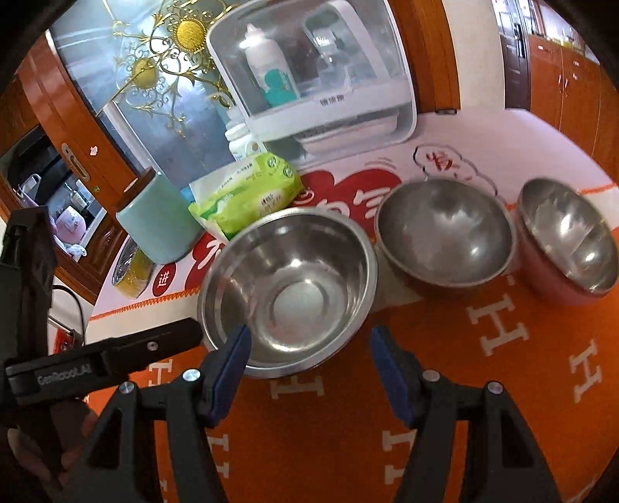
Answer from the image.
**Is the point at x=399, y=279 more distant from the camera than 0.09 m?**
yes

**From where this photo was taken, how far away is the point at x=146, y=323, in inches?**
10.8

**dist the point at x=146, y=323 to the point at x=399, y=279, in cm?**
33.1

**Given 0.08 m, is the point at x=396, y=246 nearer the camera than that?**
no

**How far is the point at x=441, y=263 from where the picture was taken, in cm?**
16.3

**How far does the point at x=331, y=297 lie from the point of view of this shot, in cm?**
21.0

